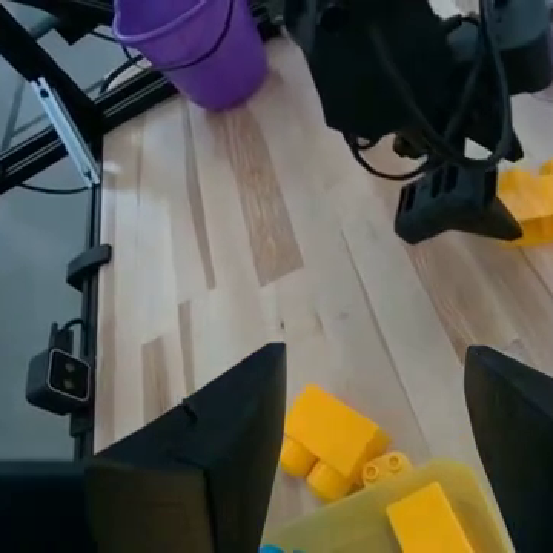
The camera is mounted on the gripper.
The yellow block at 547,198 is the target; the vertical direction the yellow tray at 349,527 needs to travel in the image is up.
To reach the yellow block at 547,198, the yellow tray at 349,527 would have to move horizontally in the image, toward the right.
